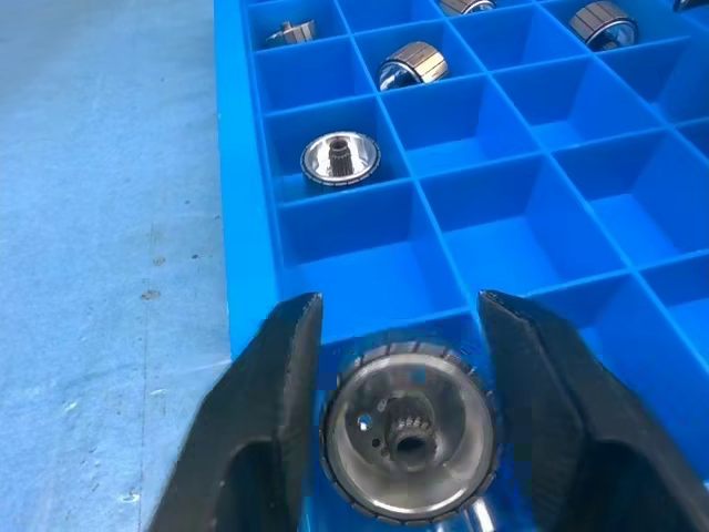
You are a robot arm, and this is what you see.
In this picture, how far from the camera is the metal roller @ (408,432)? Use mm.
87 mm
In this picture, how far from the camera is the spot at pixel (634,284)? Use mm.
130 mm
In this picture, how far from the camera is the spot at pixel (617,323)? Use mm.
139 mm
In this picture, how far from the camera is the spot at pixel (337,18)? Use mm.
255 mm
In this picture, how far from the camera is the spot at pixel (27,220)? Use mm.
223 mm
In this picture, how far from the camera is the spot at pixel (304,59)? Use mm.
228 mm
